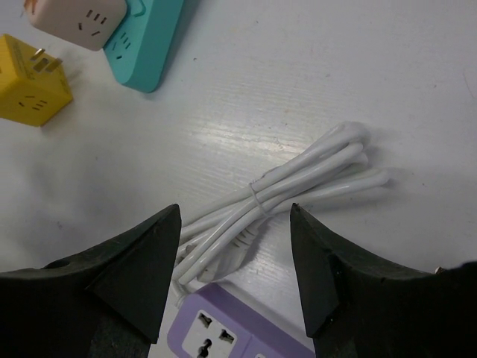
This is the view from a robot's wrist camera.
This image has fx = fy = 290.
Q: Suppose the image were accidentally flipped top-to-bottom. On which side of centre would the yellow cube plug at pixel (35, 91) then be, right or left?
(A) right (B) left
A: (B) left
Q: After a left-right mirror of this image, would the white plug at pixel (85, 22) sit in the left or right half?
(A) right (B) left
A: (A) right
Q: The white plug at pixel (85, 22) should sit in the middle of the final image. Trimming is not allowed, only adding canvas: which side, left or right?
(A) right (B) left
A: (B) left
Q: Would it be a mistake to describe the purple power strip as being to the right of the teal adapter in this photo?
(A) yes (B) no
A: (B) no
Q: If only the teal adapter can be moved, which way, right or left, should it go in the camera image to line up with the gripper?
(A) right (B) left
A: (A) right
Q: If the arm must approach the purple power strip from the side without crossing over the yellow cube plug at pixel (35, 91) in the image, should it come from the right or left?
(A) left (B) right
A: (B) right
